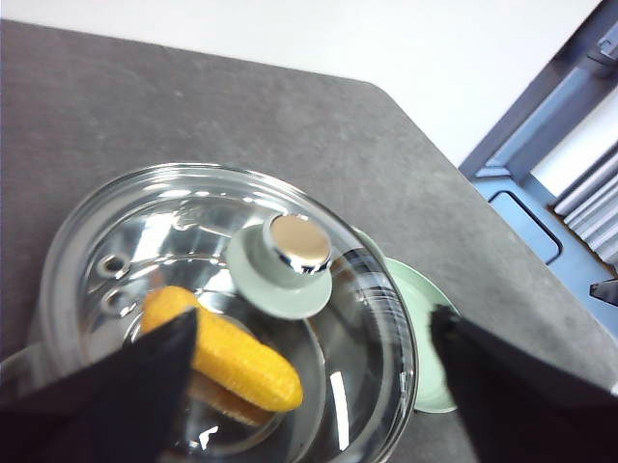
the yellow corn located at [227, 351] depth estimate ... 11.7 inches
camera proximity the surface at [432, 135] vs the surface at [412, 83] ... the surface at [412, 83]
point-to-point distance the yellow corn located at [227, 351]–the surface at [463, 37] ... 42.8 inches
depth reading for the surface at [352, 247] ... 14.0 inches
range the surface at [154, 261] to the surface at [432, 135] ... 48.5 inches
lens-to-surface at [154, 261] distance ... 12.5 inches
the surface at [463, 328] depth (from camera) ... 4.4 inches
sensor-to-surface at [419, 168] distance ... 34.5 inches
